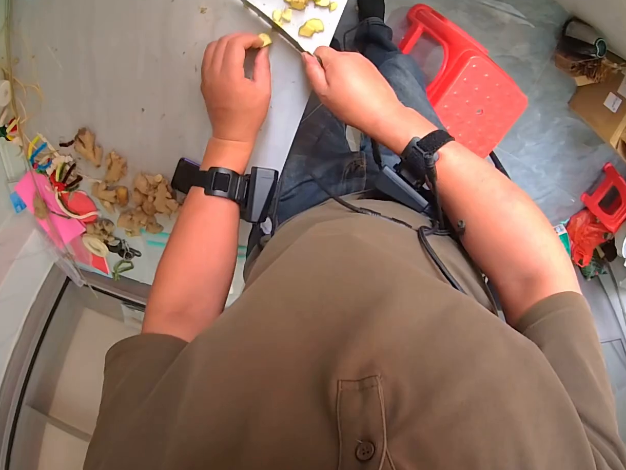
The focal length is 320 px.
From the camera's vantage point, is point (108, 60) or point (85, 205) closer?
point (108, 60)

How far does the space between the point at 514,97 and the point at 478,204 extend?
70.3 centimetres

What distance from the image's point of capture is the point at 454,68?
69.4cm

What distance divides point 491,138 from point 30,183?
126.5 cm

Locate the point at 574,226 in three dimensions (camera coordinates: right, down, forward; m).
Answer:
(2.061, 0.005, 1.860)

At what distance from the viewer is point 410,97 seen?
58.2 cm

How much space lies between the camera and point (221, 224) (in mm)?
367

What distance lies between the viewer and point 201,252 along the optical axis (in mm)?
342

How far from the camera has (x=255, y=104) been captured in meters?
0.350

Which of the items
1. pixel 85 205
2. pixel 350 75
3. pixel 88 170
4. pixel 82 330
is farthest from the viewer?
pixel 82 330

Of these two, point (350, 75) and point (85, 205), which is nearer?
point (350, 75)

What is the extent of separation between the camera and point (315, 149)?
616 millimetres

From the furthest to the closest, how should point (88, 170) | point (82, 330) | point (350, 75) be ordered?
1. point (82, 330)
2. point (88, 170)
3. point (350, 75)

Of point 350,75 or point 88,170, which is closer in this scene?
point 350,75

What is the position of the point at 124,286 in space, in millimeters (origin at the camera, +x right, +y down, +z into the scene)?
(-552, 165, 808)

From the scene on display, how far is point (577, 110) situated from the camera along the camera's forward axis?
1175 mm

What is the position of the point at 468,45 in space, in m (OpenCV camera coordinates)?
(0.438, -0.512, 0.680)

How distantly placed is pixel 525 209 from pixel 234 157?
338 millimetres

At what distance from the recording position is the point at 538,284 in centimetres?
24.0

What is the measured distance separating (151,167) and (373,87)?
402 millimetres

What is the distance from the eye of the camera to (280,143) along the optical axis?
47.1cm

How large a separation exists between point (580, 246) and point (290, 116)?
8.497ft

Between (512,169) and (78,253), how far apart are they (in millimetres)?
1980
